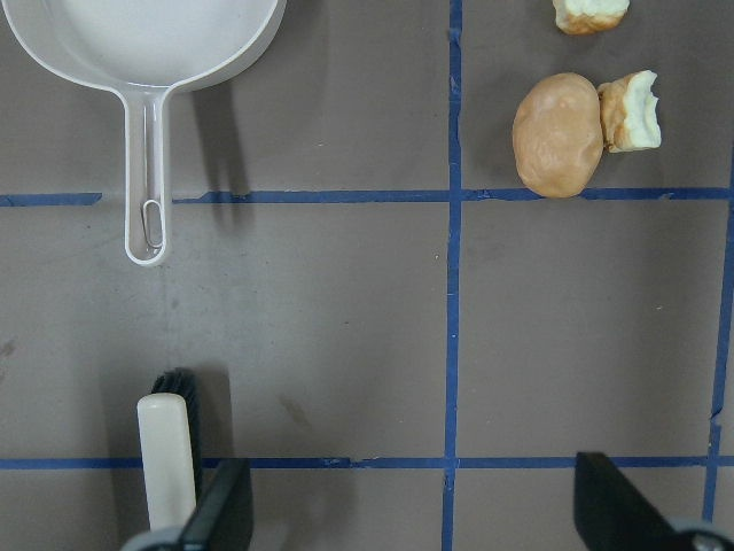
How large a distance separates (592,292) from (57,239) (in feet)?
1.510

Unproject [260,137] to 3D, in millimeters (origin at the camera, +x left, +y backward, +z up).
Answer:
(90, -444, 115)

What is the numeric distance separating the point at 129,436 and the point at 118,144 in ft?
0.844

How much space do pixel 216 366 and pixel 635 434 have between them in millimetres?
376

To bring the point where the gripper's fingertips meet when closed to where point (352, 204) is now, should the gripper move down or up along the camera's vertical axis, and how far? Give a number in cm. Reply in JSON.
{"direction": "up", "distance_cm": 11.7}

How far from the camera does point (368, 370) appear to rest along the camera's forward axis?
46.8 cm

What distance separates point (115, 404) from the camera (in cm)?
47.5

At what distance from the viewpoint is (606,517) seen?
0.125 meters

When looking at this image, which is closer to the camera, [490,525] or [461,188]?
[461,188]

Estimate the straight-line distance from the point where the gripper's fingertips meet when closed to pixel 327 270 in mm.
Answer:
307

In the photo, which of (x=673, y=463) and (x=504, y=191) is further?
(x=673, y=463)

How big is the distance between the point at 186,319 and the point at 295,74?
22.8 centimetres

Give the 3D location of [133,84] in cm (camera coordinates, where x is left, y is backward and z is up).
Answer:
(19.3, -43.7, 15.7)

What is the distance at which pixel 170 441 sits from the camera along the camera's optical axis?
16.63 inches

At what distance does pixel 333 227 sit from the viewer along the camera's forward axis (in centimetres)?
45.2

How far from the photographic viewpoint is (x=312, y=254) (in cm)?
45.5

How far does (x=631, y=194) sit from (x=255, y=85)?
325 mm

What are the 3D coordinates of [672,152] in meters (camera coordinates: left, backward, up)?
(-0.251, -0.441, 0.102)

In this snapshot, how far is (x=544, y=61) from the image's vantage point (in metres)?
0.433

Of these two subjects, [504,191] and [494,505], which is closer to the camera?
[504,191]

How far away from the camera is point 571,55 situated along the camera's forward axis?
43.2cm

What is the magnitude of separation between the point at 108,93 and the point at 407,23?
0.253 meters

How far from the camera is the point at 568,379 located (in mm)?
466

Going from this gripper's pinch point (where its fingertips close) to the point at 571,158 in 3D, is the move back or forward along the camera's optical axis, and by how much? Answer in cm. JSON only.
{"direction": "forward", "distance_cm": 22.6}

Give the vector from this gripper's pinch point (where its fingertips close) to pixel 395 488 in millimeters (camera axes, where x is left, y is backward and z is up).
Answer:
(-11, -321, -134)
